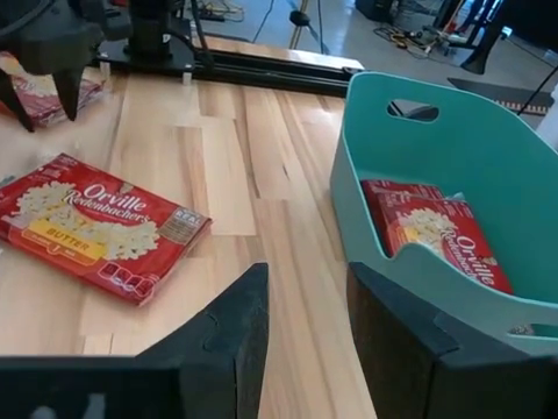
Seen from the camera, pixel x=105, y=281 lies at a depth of 26 centimeters.
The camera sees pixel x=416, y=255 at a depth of 21 centimeters.
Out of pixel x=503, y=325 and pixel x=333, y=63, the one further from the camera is pixel x=333, y=63.
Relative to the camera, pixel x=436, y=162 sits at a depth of 44 centimeters.
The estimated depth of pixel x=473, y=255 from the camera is 34 centimeters.
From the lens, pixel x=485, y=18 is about 372 centimeters away.
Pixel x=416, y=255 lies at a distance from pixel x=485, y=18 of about 445 centimeters.
